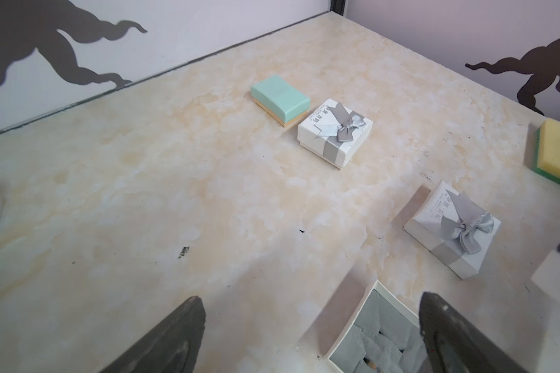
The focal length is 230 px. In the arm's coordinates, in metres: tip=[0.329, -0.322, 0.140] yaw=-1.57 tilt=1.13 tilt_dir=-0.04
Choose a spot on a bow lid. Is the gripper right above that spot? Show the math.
Bow lid: pixel (452, 229)
Going straight down, the gripper lands at: (299, 338)
Offset right in the picture ≈ 0.157 m
Offset up in the picture ≈ 0.088 m
Picture right, in the arm's axes = (cos(yaw), sin(yaw)) = (cos(-1.57), sin(-1.57)) = (0.001, -1.000)
Picture up, in the arm's axes = (-sin(yaw), cos(yaw)) = (1.000, 0.001)
Move = offset right * picture right + offset up * picture up = 0.157 * (0.001, -1.000) + 0.088 * (1.000, 0.001) = (0.088, -0.157) m
New position = tip + move = (0.329, -0.322) + (0.088, -0.157) = (0.417, -0.479) m
Length of the move = sqrt(0.088^2 + (-0.157)^2) = 0.180 m
Lined up (within 0.02 m)? 0.180 >= 0.02, so no
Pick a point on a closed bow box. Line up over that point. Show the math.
Closed bow box: pixel (334, 133)
Going straight down, the gripper lands at: (299, 338)
Offset right in the picture ≈ 0.038 m
Offset up in the picture ≈ 0.203 m
Picture right, in the arm's axes = (cos(yaw), sin(yaw)) = (cos(-1.57), sin(-1.57)) = (0.001, -1.000)
Picture up, in the arm's axes = (-sin(yaw), cos(yaw)) = (1.000, 0.001)
Move = offset right * picture right + offset up * picture up = 0.038 * (0.001, -1.000) + 0.203 * (1.000, 0.001) = (0.203, -0.038) m
New position = tip + move = (0.329, -0.322) + (0.203, -0.038) = (0.532, -0.360) m
Length of the move = sqrt(0.203^2 + (-0.038)^2) = 0.207 m
Lined up to begin with (within 0.02 m)? 0.207 >= 0.02, so no
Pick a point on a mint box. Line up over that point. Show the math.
Mint box: pixel (281, 99)
Going straight down, the gripper lands at: (299, 338)
Offset right in the picture ≈ -0.035 m
Offset up in the picture ≈ 0.273 m
Picture right, in the arm's axes = (cos(yaw), sin(yaw)) = (cos(-1.57), sin(-1.57)) = (0.001, -1.000)
Picture up, in the arm's axes = (-sin(yaw), cos(yaw)) = (1.000, 0.001)
Move = offset right * picture right + offset up * picture up = -0.035 * (0.001, -1.000) + 0.273 * (1.000, 0.001) = (0.273, 0.035) m
New position = tip + move = (0.329, -0.322) + (0.273, 0.035) = (0.602, -0.287) m
Length of the move = sqrt(0.273^2 + 0.035^2) = 0.275 m
Lined up to begin with (within 0.02 m)? 0.275 >= 0.02, so no
